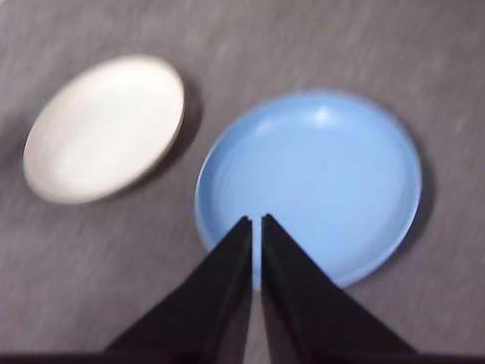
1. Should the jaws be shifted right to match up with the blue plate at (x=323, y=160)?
yes
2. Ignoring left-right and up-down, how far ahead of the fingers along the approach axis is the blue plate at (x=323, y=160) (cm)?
~28.1 centimetres
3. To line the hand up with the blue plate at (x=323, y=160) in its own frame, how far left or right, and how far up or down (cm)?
6.5 centimetres to the right, then 11.7 centimetres down
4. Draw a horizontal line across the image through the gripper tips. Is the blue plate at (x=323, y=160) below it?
no
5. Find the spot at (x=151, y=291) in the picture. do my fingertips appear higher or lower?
higher
